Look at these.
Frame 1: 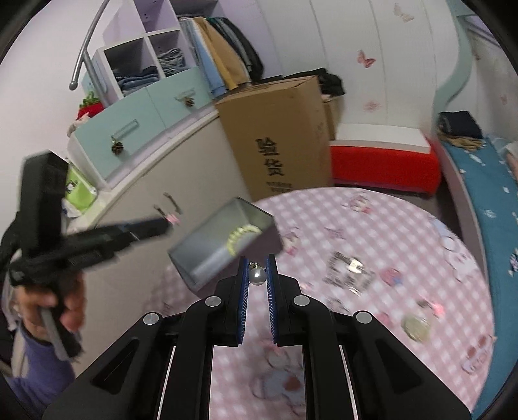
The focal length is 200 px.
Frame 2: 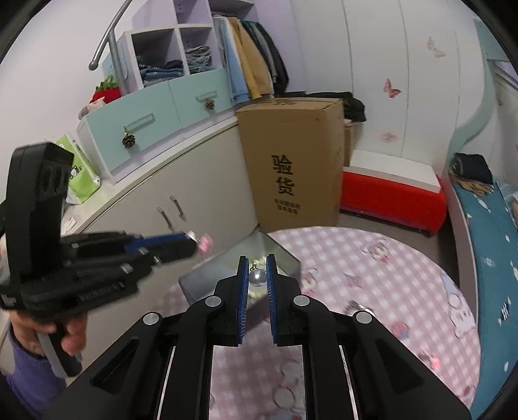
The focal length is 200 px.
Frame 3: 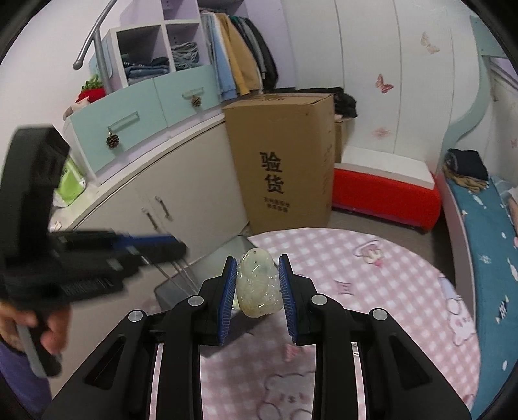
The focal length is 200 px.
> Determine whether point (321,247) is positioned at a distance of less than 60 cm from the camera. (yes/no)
Yes
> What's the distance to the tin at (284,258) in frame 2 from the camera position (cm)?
27.0 cm
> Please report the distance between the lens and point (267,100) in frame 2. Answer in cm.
99.8 cm
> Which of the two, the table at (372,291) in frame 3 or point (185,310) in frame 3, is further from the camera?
The table at (372,291) in frame 3
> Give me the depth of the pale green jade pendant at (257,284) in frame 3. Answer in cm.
11.4 cm
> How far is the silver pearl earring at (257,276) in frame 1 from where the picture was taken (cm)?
12.1 cm
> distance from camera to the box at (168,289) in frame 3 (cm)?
22.5 cm
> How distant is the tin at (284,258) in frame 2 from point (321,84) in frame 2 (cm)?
136.8 cm
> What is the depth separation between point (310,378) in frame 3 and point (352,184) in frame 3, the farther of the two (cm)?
94.1 cm
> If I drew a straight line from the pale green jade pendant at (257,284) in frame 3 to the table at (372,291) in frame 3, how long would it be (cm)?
21.4 cm
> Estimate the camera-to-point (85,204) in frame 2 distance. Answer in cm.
56.6 cm
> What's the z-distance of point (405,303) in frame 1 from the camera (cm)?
17.8 cm
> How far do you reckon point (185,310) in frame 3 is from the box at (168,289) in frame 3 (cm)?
18.5 cm
